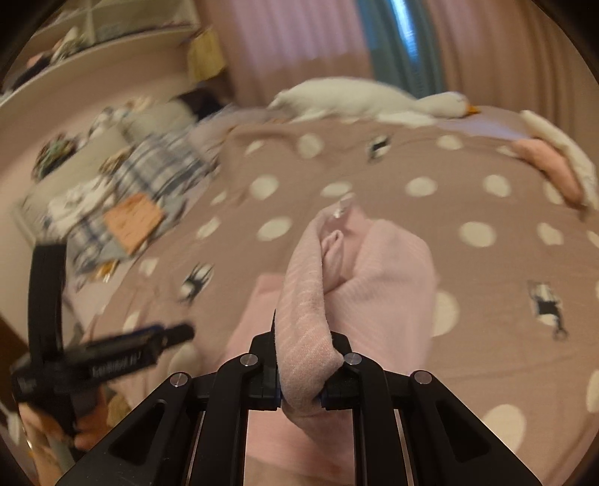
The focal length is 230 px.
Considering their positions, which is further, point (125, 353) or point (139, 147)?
point (139, 147)

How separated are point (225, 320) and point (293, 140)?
1.726ft

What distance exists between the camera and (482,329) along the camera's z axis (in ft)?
0.662

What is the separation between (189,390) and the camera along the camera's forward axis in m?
0.062

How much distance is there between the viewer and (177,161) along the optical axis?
856mm

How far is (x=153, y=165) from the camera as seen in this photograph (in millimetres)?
748

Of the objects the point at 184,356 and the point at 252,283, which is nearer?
the point at 184,356

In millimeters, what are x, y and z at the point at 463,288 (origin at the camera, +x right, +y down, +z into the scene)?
(221, 43, 252)

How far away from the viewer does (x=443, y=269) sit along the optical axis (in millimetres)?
285

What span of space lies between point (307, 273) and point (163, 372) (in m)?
0.301

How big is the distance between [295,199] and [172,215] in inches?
15.72

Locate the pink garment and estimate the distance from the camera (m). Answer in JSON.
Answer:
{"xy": [310, 318], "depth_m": 0.085}

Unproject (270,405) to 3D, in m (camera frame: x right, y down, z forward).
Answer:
(-0.010, 0.050, 0.066)

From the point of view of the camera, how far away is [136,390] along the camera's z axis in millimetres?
243

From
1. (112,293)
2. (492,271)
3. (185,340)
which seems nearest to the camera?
(185,340)

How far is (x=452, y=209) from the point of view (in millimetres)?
373

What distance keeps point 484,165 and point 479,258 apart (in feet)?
1.016

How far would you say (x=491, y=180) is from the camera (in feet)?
1.240
